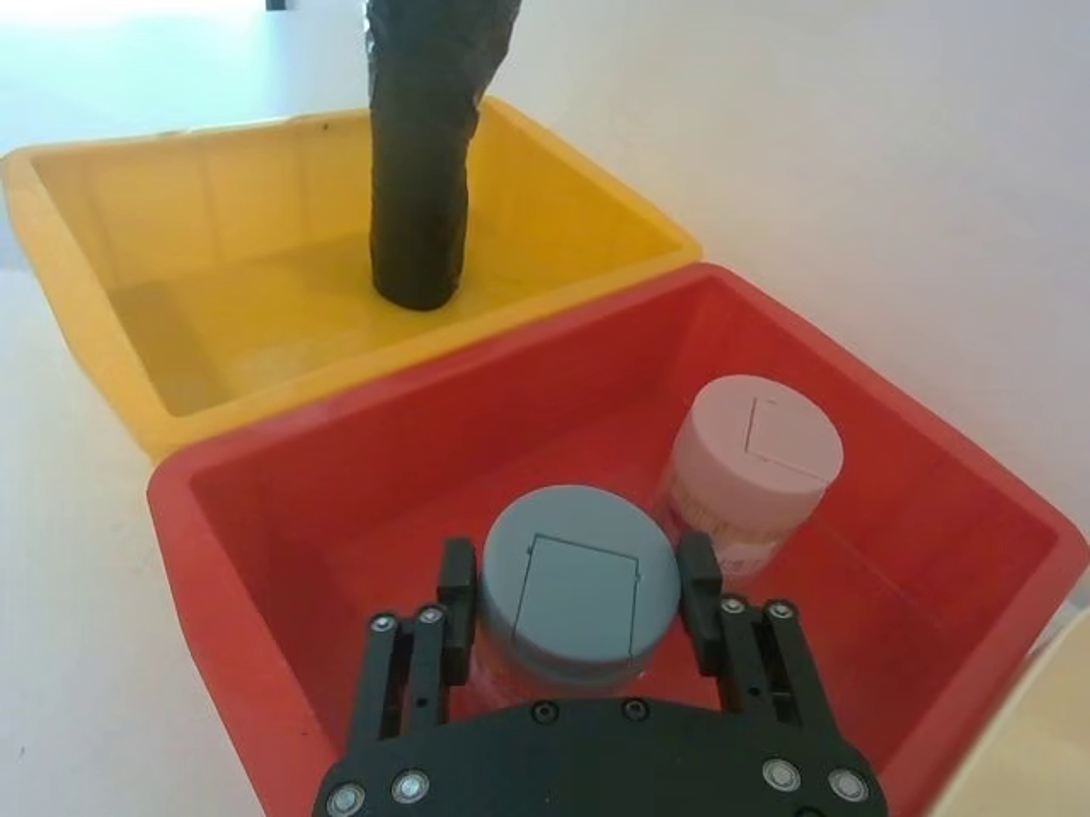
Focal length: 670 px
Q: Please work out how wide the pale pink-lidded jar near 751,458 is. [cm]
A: 5.5 cm
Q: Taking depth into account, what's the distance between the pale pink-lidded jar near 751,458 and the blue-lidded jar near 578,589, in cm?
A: 7.0 cm
